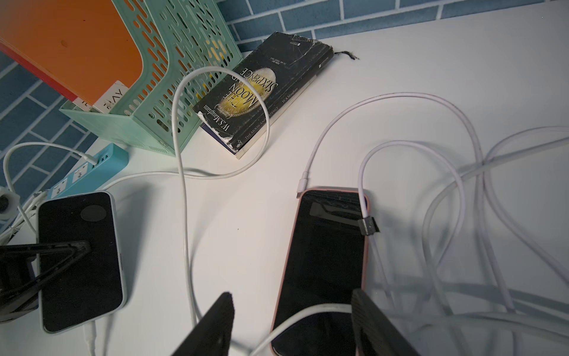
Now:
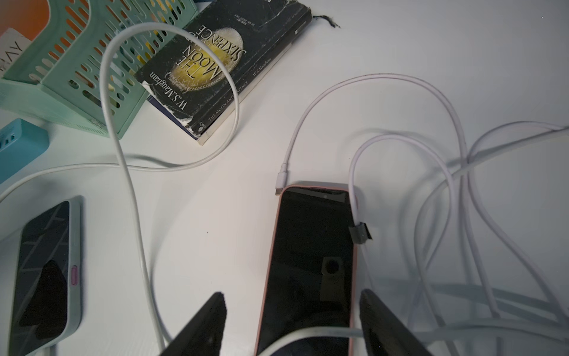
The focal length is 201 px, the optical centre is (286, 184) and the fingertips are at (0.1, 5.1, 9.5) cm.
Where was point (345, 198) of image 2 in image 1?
[357, 198]
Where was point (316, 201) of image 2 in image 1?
[332, 202]
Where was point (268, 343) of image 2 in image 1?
[282, 320]
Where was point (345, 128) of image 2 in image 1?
[361, 141]
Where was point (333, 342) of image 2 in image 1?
[338, 321]
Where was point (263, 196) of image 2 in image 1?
[285, 201]
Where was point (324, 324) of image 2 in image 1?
[331, 302]
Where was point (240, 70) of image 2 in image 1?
[272, 98]
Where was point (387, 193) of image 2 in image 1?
[400, 196]
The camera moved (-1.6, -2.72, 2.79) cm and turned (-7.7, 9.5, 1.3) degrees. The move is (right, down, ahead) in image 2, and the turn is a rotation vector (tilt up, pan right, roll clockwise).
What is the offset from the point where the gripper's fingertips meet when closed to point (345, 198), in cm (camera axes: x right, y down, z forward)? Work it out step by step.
Same point in image 1: (357, 198)
Lens distortion: small
Corrected for the turn = (357, 198) rotated by (7.7, -9.5, -1.3) degrees = (321, 170)
Disparity in y = 170 − 198 = -28 px
Pixels from centre = 170 − 184 = -14 px
Depth = (focal length × move down − pixels from centre × move ahead) / disparity = (201 × (-2.72) − (-14) × 2.79) / (-28) = (-546.72 − (-39.06)) / (-28) = -507.66 / (-28) = 18.1 cm
Right of the camera = (x − centre x) × depth / focal length = (345 − 286) × 18.1 / 201 = 5.3 cm
Down from the camera = (y − centre y) × depth / focal length = (198 − 184) × 18.1 / 201 = 1.3 cm
From the fingertips = (right, down, depth) − fingertips = (5.3, 1.3, 18.1) − (0.1, 5.1, 9.5) = (5.2, -3.8, 8.6) cm
If I closed now, would that point be between the fingertips? no
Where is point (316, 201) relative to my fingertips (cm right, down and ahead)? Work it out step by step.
Same point in image 1: (332, 202)
Lens distortion: small
Corrected for the turn = (332, 202) rotated by (7.7, -9.5, -1.3) degrees = (298, 174)
Disparity in y = 174 − 201 = -27 px
Pixels from centre = 174 − 184 = -10 px
Depth = (focal length × move down − pixels from centre × move ahead) / disparity = (201 × (-2.72) − (-10) × 2.79) / (-27) = (-546.72 − (-27.9)) / (-27) = -518.82 / (-27) = 19.2 cm
Right of the camera = (x − centre x) × depth / focal length = (316 − 286) × 19.2 / 201 = 2.9 cm
Down from the camera = (y − centre y) × depth / focal length = (201 − 184) × 19.2 / 201 = 1.6 cm
From the fingertips = (right, down, depth) − fingertips = (2.9, 1.6, 19.2) − (0.1, 5.1, 9.5) = (2.8, -3.5, 9.7) cm
If I closed now, would that point be between the fingertips? no
